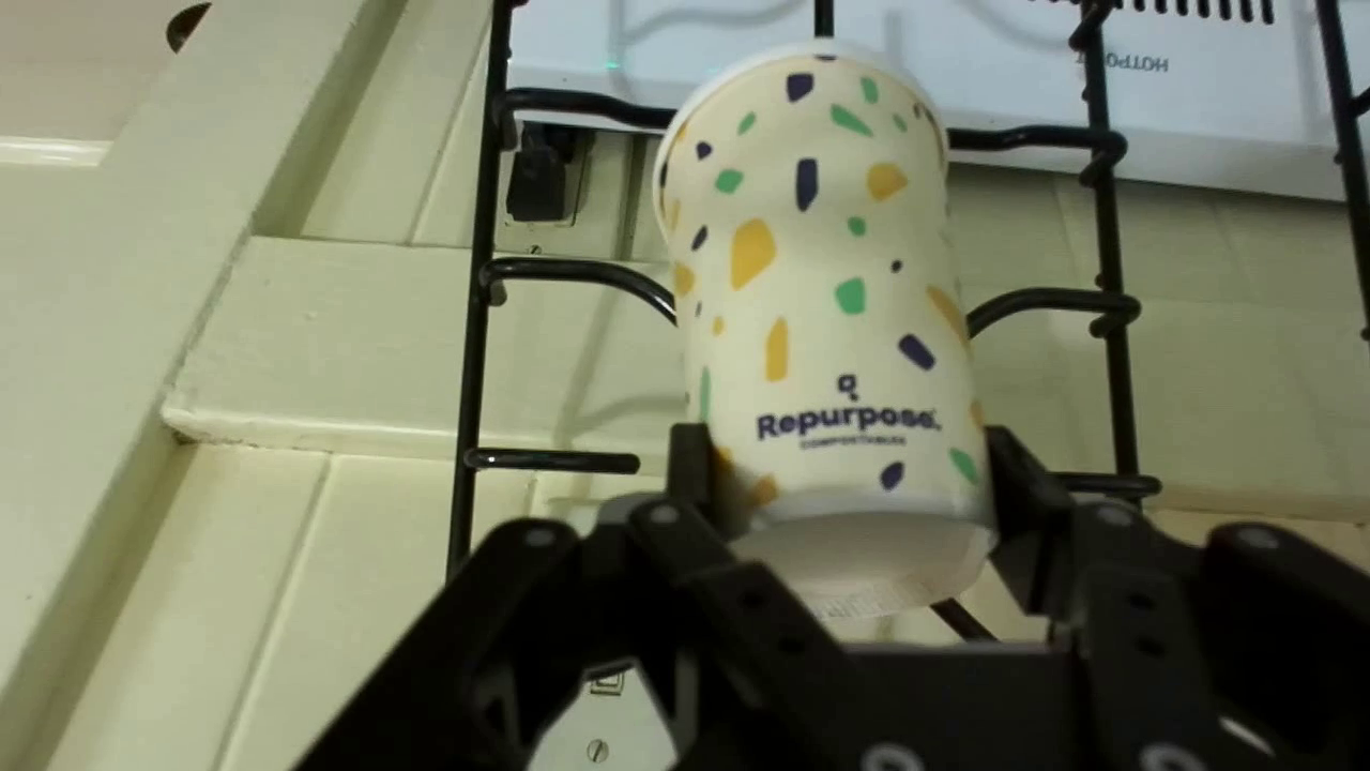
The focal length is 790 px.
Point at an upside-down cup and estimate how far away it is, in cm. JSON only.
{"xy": [823, 278], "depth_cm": 15.5}
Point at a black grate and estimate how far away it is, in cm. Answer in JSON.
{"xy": [472, 353], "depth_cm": 25.8}
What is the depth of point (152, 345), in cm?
32.7
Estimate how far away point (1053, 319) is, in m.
0.356
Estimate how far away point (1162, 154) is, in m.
0.375
